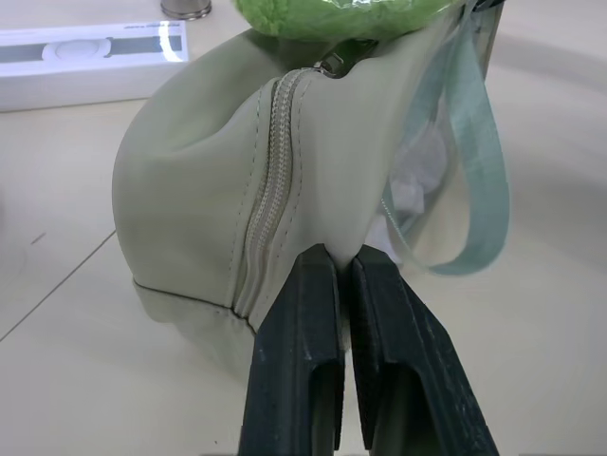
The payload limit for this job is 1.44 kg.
**Question:** i need the depth for the zipper @ (270,180)
**Answer:** 10.7cm or so.

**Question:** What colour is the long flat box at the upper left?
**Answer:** The box is white.

**Question:** Compared with the point at (150,123), is the point at (328,216) closer to the camera?
**Answer:** yes

**Question:** Measured from the camera, is the point at (432,21) farther than the point at (209,293)?
**Answer:** no

**Question:** Does the camera see the point at (287,68) at a greater distance than the point at (332,195)?
**Answer:** yes

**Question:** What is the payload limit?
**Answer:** The payload limit is 1.44 kg.

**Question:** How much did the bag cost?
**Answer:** Can't tell from the photo.

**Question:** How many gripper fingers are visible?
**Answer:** There are two gripper fingers visible.

